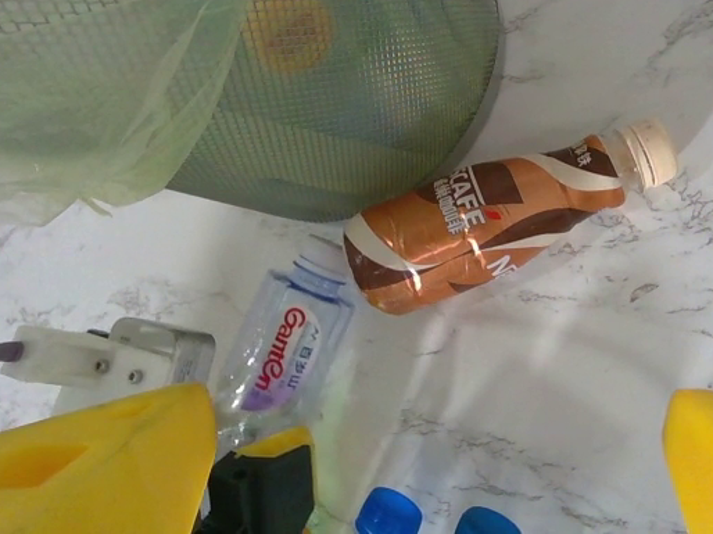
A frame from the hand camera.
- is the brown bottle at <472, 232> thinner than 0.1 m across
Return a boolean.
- True
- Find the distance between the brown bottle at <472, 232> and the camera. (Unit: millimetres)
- Roughly 256 mm
